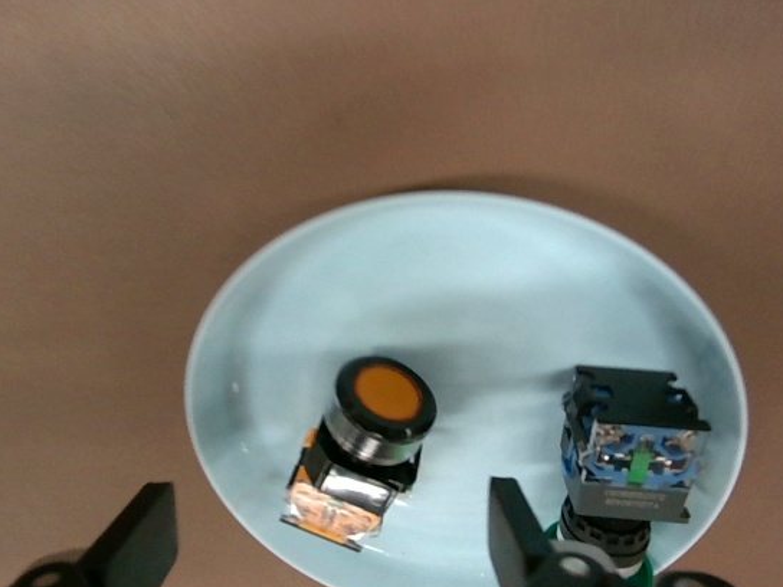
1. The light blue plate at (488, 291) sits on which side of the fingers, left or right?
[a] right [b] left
a
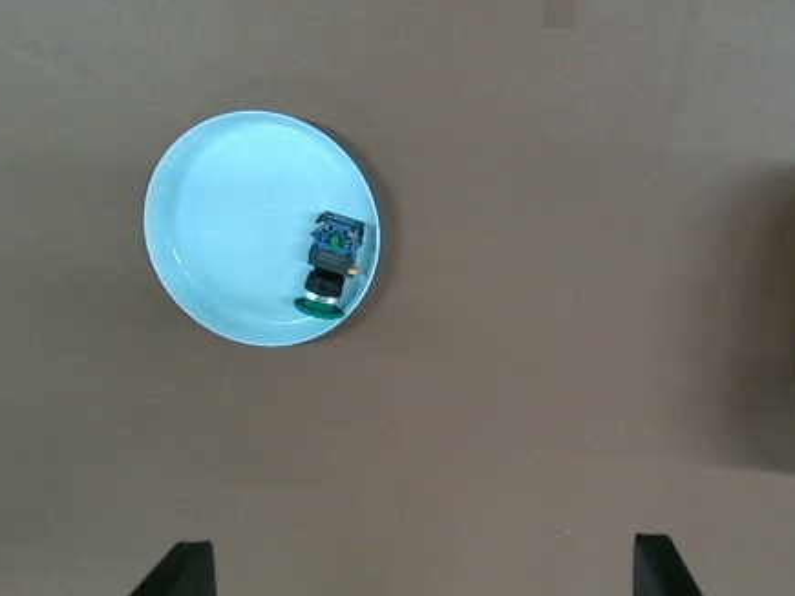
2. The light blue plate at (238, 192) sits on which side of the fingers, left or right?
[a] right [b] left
b
